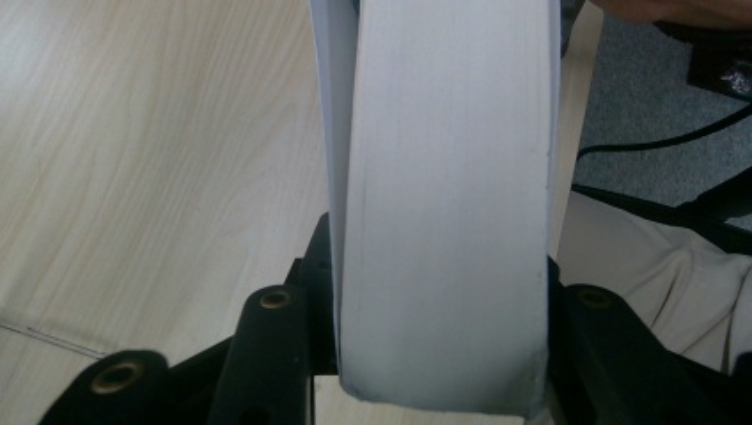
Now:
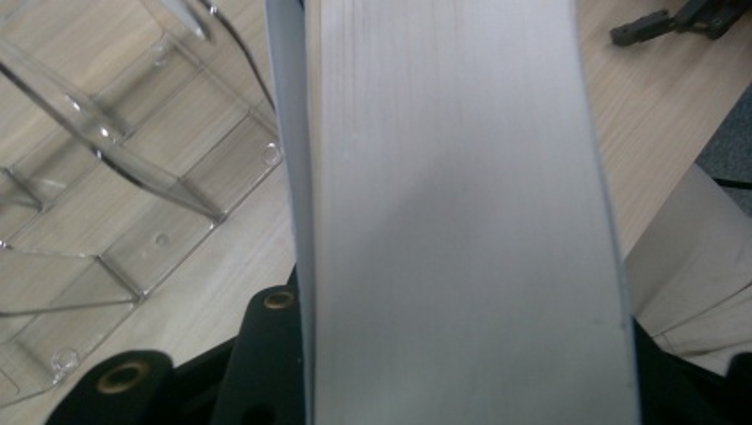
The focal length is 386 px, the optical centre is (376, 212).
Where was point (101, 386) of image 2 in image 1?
on the gripper
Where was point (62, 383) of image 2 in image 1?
out of view
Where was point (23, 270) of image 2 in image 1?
out of view
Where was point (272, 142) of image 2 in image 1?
hidden
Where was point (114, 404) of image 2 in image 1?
on the gripper
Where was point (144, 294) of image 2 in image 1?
out of view
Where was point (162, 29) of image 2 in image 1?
out of view
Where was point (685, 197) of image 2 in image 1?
[581, 218]
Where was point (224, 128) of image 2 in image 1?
hidden
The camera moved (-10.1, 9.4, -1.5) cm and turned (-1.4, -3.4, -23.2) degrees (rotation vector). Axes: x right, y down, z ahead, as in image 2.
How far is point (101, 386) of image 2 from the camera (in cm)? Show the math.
Same point in image 1: it moves with the camera, so can't triangulate
Depth by eye ≈ 6.1 cm
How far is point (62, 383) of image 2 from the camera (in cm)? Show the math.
Same point in image 1: out of view, so can't triangulate
Depth by eye ≈ 26.6 cm
